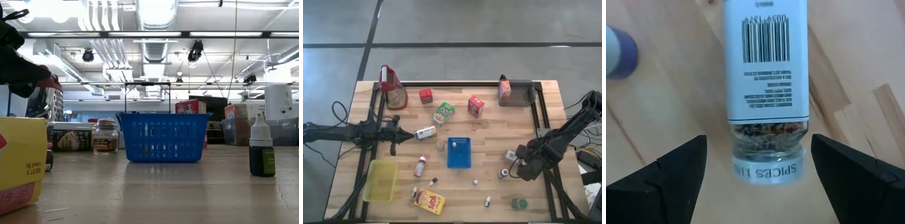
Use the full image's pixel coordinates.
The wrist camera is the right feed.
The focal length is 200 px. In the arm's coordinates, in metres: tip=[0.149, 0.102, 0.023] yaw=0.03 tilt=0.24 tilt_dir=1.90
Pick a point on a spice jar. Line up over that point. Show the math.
Spice jar: pixel (766, 81)
Spot straight below the gripper: (765, 145)
Offset right in the image: about 0.001 m
Offset up in the image: about 0.034 m
Image right, in the arm's axes = (cos(yaw), sin(yaw)) = (cos(0.03), sin(0.03)) = (1.000, 0.030)
Image up, in the arm's axes = (-sin(yaw), cos(yaw)) = (-0.030, 1.000)
Move = offset right * image right + offset up * image up = 0.001 * (1.000, 0.030) + 0.034 * (-0.030, 1.000) = (0.000, 0.034) m
Target = tip + move = (0.149, 0.102) + (0.000, 0.034) = (0.149, 0.136) m
Length of the move = sqrt(0.000^2 + 0.034^2) = 0.034 m
Lined up already (within 0.02 m)? 0.034 >= 0.02, so no
